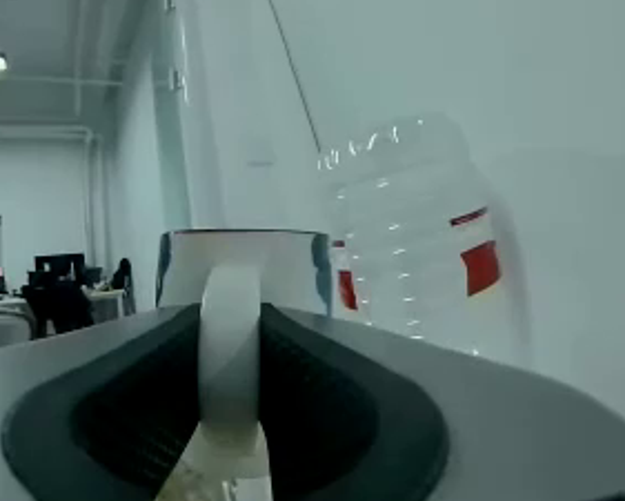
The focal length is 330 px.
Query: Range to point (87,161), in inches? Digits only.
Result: 141.1
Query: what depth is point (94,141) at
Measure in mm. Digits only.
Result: 3627
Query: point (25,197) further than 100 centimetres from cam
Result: Yes.
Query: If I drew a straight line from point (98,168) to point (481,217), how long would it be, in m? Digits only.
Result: 4.476
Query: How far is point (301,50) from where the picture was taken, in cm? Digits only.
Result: 85.2
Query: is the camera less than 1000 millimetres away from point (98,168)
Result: No.
